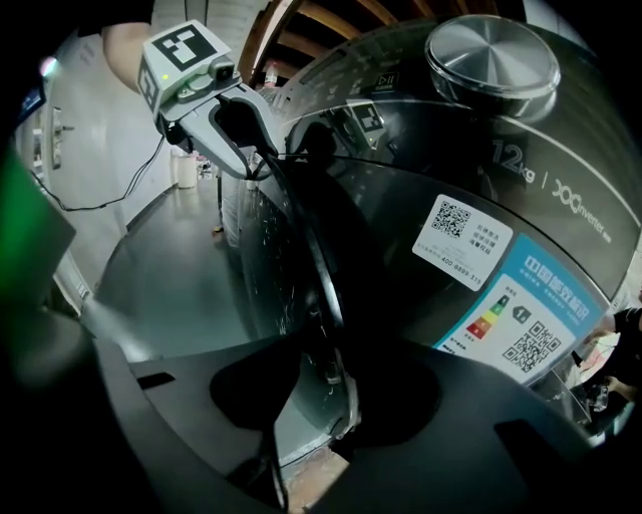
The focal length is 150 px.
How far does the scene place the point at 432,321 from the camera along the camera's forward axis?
0.245ft

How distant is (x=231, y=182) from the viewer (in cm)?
72.8

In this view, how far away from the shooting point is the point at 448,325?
0.07 metres

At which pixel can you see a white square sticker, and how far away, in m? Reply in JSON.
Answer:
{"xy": [462, 243], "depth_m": 0.060}

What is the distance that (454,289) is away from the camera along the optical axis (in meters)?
0.06

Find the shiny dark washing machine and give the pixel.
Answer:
[562, 151]

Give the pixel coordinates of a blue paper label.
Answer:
(524, 317)

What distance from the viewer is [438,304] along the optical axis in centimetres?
7.2

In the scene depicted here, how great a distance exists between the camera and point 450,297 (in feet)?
0.22
